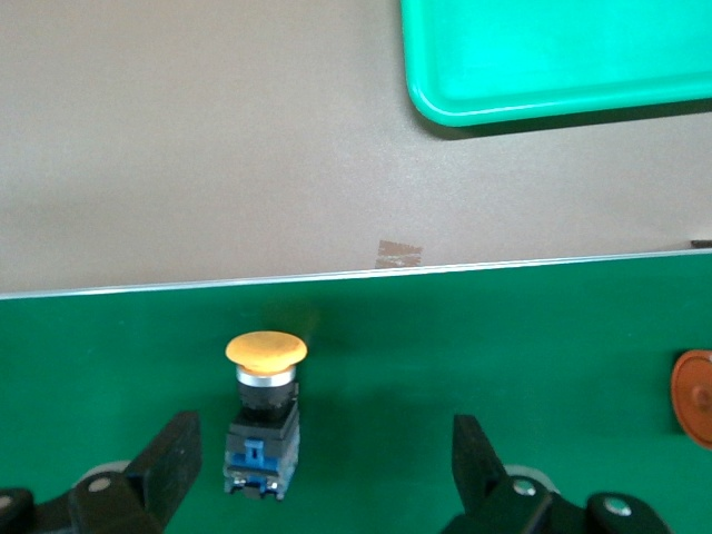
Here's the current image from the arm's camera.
Give the horizontal offset in the image from the fingertips to the button at pixel (265,417).
a) 0.034 metres right
b) 0.034 metres left
=> b)
Along the approach direction, how far is the button at pixel (265,417) past the fingertips?
a) 0.065 metres
b) 0.041 metres
c) 0.027 metres
d) 0.017 metres
=> b)
